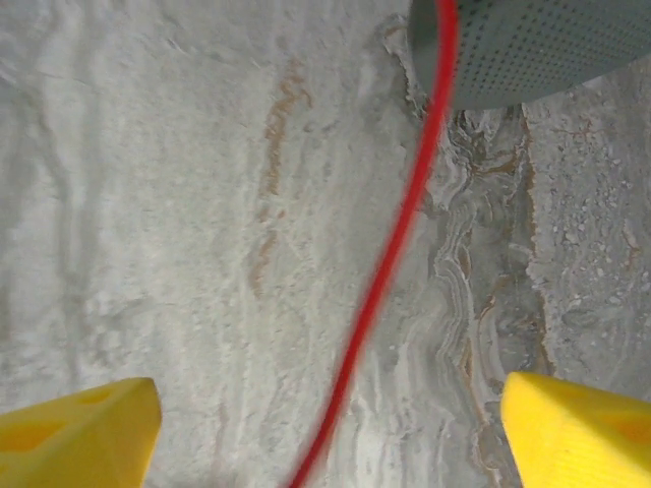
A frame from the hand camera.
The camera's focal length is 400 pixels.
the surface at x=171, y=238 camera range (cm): 20.9
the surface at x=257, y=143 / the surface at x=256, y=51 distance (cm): 5.0
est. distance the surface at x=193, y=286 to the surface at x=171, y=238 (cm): 2.8
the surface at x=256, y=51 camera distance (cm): 20.9
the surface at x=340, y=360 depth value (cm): 20.4
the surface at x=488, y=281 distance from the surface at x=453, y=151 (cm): 6.9
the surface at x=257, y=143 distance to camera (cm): 20.8
